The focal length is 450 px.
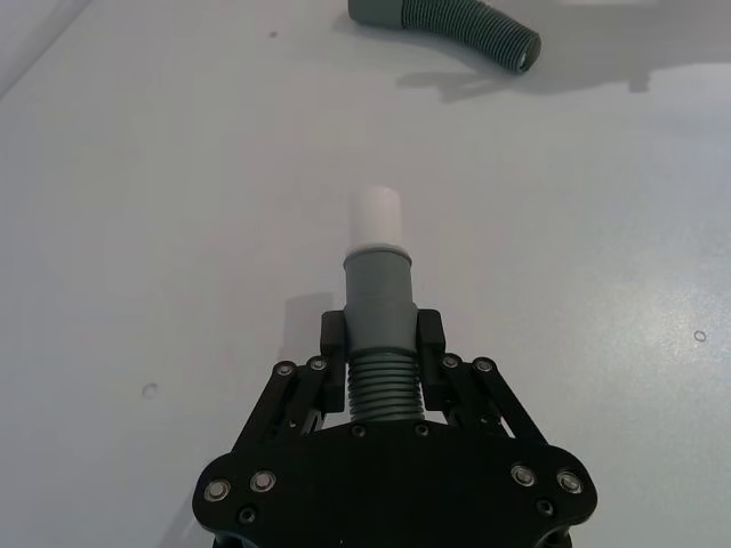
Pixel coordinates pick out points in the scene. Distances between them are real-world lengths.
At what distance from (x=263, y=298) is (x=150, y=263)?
0.062 metres

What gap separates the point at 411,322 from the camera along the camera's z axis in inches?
6.37

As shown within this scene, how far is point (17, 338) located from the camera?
205 mm

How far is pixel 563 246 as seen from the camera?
226mm

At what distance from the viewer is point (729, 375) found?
0.192 metres

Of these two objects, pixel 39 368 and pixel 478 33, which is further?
pixel 478 33

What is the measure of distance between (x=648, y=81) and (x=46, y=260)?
35.2cm

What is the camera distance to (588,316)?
209mm

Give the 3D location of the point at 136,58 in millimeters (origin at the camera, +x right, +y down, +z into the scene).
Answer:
(-154, -146, 301)

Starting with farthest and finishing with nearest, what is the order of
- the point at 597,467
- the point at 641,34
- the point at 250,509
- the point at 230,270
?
the point at 641,34, the point at 230,270, the point at 597,467, the point at 250,509

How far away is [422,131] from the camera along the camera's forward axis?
267mm

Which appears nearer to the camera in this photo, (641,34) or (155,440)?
(155,440)

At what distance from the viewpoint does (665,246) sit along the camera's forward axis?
0.221 m

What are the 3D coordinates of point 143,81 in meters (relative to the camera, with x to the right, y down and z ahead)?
(-0.144, -0.127, 0.291)

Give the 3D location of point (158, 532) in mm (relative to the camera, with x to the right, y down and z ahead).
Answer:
(-80, 100, 173)

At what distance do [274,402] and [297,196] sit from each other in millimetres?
142

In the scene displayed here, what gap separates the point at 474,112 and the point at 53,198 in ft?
0.802

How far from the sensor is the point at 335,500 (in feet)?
0.300

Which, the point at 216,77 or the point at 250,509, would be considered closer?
the point at 250,509

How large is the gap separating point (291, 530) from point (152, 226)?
196 millimetres

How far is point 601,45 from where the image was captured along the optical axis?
28.6 cm

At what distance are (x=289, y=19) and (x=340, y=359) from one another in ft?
0.912

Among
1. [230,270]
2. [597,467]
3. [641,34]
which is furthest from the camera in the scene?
[641,34]
